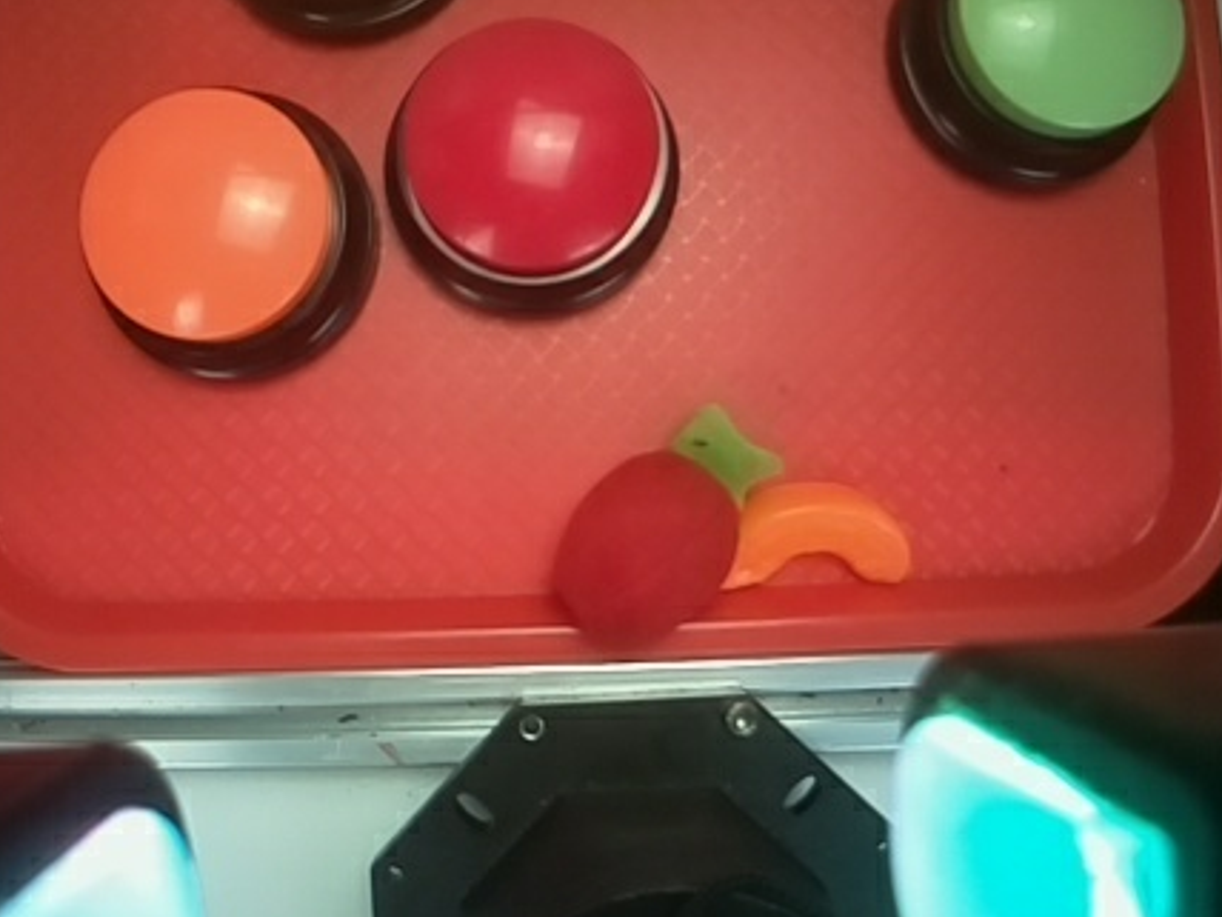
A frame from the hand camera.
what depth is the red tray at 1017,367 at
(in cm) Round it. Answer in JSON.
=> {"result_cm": 29}
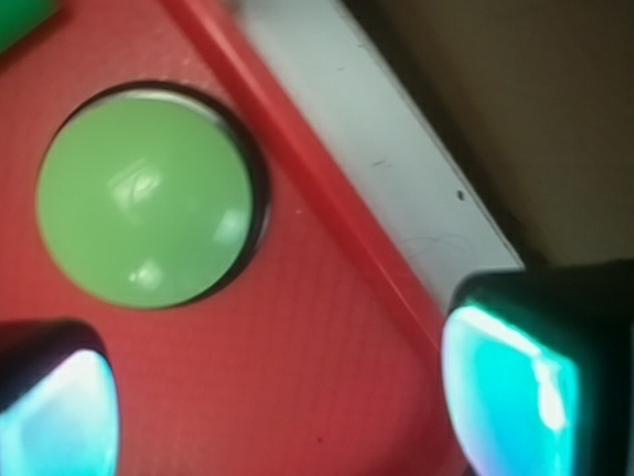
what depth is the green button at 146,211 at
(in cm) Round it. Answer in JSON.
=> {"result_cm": 14}
